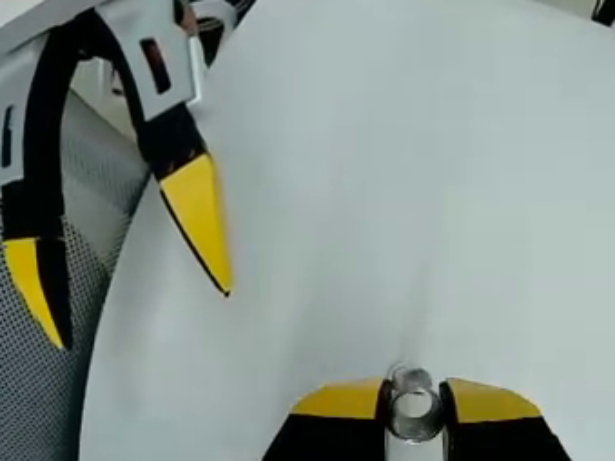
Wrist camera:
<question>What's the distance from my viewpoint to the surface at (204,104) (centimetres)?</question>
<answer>About 28.7 cm.</answer>
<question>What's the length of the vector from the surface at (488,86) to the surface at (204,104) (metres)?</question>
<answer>About 0.228 m.</answer>
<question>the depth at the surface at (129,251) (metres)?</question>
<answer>About 0.242 m.</answer>
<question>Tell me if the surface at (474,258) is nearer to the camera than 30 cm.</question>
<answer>Yes.</answer>
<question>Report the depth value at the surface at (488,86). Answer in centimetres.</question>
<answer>About 26.8 cm.</answer>
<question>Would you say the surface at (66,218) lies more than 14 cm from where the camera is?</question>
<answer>Yes.</answer>
